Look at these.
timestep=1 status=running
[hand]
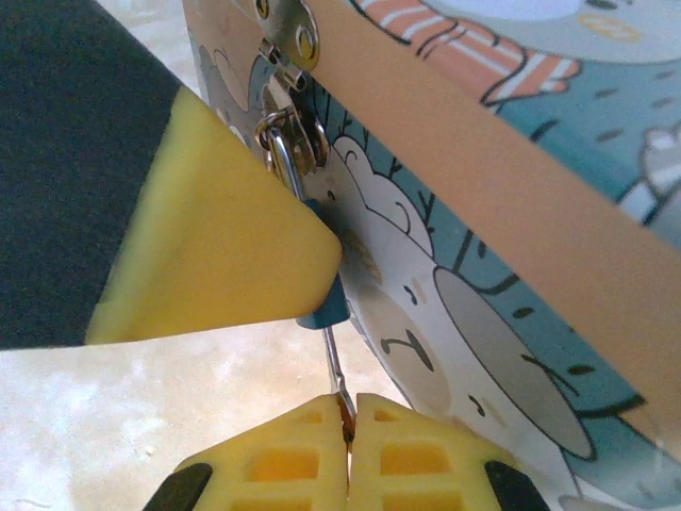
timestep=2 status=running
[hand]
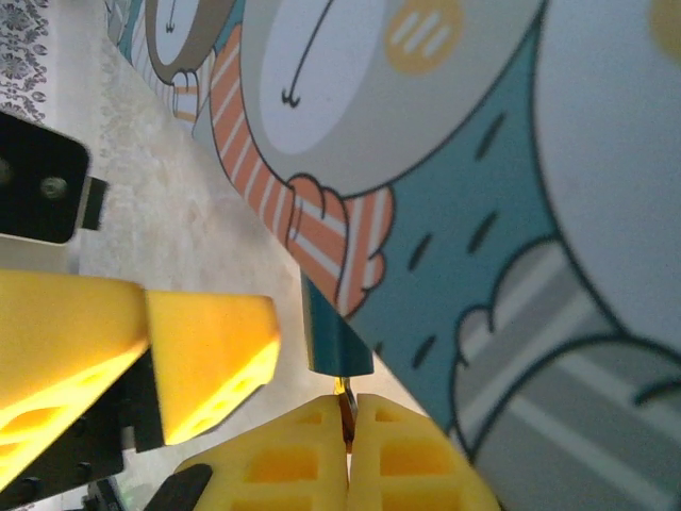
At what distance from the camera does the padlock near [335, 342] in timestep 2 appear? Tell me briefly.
82mm or so.

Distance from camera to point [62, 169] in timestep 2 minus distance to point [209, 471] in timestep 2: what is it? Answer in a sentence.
Point [62, 169] in timestep 2 is farther by 93mm.

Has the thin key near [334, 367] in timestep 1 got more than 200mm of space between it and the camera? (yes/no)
No

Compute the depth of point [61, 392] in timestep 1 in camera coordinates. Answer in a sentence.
That's 150mm.

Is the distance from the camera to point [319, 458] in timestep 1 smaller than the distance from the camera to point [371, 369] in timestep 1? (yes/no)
Yes

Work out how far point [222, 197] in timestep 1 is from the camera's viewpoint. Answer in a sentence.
It's 59mm away.

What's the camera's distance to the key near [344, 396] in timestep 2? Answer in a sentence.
It's 86mm away.

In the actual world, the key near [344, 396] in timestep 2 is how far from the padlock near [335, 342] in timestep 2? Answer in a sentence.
It's about 13mm.

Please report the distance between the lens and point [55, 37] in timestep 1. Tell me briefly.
48mm from the camera.

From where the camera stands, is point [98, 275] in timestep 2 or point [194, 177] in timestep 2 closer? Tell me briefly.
Going with point [194, 177] in timestep 2.

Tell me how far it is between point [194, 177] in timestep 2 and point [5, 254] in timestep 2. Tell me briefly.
Close to 119mm.

